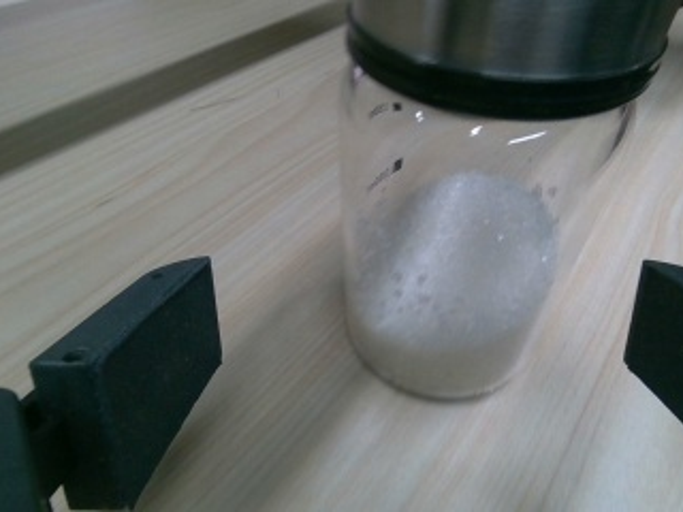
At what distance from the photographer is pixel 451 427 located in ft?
0.442

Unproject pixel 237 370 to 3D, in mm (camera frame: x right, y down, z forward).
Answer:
(-33, 37, 152)

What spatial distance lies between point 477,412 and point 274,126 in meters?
0.192

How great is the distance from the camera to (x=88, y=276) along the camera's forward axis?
18.4 cm

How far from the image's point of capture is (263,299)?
173mm

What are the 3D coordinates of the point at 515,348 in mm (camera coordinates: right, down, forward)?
(52, 27, 133)

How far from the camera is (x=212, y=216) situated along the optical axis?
20.8 centimetres

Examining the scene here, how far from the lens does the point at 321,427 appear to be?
137 millimetres

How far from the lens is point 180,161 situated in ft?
0.794

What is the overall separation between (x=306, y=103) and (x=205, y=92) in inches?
2.56

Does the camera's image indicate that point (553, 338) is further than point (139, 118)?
No

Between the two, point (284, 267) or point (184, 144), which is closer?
point (284, 267)

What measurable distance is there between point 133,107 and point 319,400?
22.6cm

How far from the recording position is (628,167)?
231 millimetres

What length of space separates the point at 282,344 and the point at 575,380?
0.317 ft

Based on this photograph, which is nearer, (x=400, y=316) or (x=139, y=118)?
(x=400, y=316)

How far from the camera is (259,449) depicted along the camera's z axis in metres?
0.133

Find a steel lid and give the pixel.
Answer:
[506,43]
